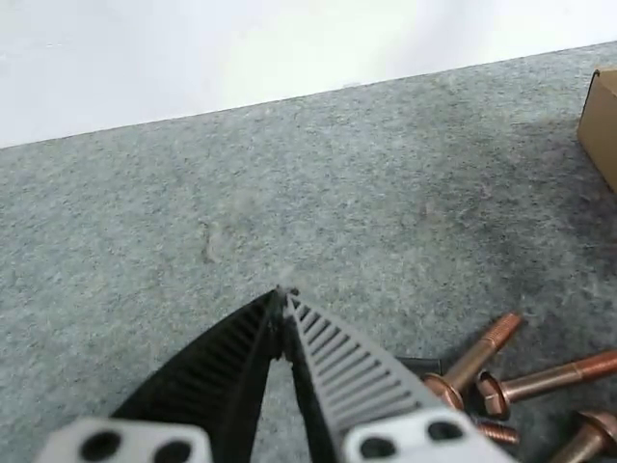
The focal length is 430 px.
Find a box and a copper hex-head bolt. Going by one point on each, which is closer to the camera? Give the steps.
Box: at (599, 120), depth ≈ 28.3 cm
Copper hex-head bolt: at (446, 386), depth ≈ 17.8 cm
Depths: 17.8 < 28.3
Answer: copper hex-head bolt
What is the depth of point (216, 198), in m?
0.34
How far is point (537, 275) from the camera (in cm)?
23.7
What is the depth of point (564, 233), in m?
0.26
